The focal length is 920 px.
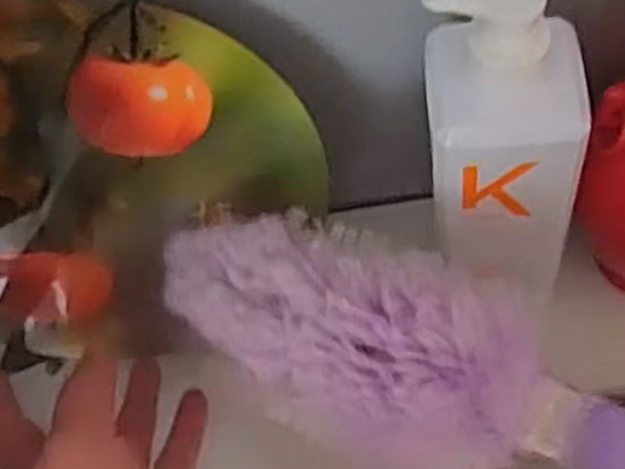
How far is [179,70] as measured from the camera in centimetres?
36.3

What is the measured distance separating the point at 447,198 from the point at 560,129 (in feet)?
0.183

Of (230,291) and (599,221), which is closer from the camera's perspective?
(230,291)

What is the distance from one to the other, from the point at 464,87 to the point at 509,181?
0.043m

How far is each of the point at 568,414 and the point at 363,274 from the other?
0.089 m

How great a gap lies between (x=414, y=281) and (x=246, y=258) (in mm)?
70

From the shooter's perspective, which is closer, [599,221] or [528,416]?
[528,416]

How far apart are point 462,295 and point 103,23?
165 mm

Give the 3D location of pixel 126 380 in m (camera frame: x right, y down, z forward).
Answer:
(-0.089, 0.072, 0.461)

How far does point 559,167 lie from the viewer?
1.128 feet

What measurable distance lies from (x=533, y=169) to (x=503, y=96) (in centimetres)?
3.2

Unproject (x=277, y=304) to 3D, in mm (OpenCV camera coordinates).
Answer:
(-12, 27, 353)

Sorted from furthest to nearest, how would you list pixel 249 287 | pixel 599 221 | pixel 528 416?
pixel 599 221, pixel 249 287, pixel 528 416

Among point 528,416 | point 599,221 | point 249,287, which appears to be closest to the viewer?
point 528,416

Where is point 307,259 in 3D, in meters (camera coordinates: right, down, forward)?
(-0.001, 0.010, 0.354)

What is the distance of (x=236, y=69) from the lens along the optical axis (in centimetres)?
36.5

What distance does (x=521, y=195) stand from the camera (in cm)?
36.1

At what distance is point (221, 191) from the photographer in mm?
403

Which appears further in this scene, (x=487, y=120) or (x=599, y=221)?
(x=599, y=221)

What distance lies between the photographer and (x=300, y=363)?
342 millimetres

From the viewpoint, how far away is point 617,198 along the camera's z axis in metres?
0.395

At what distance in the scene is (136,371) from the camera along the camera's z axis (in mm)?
468

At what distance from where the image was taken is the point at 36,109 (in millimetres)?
369
